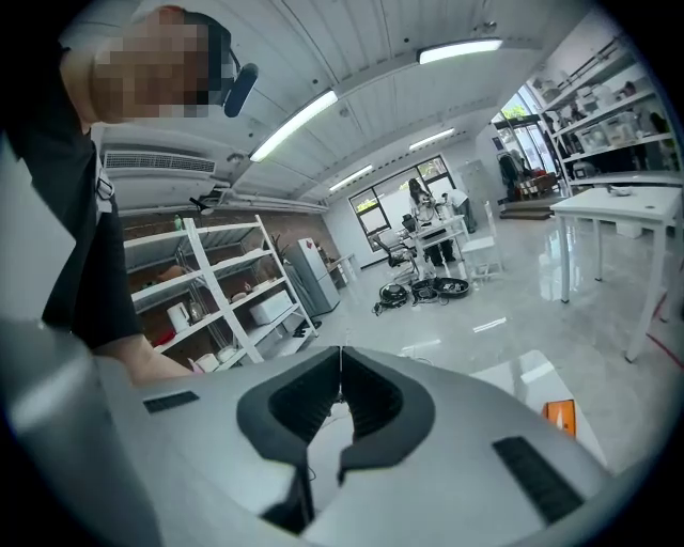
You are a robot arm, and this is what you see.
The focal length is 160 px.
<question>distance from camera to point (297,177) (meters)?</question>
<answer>About 3.13 m</answer>
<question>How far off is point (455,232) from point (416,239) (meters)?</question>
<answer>About 0.70 m</answer>
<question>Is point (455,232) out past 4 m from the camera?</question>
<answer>No</answer>
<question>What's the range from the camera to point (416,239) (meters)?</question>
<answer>About 2.10 m</answer>
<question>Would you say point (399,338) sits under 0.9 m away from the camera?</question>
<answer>No</answer>
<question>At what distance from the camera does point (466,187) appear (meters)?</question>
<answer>About 3.54 m</answer>
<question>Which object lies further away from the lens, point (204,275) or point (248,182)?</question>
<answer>Point (248,182)</answer>
